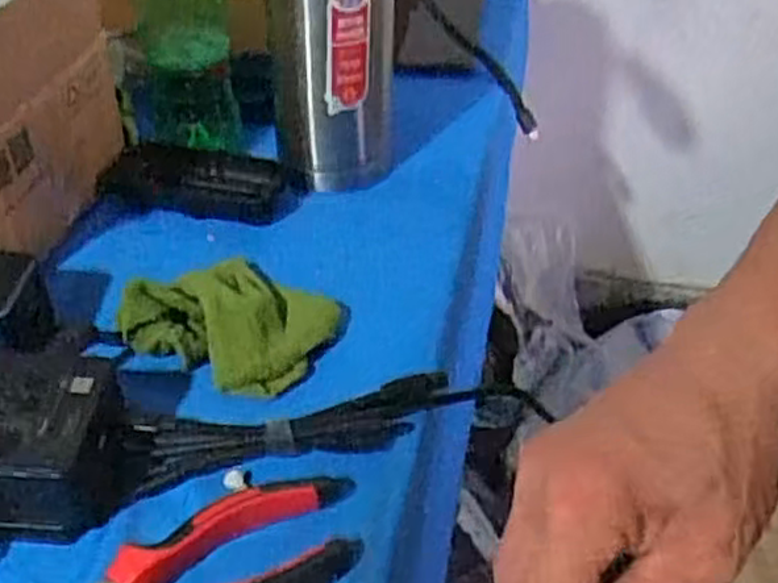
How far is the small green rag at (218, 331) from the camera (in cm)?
50.9
